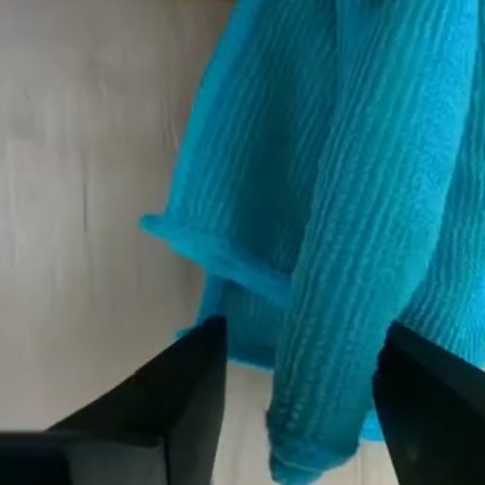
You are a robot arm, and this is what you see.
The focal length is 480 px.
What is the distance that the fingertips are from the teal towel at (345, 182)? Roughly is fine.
Distance is 4 centimetres.

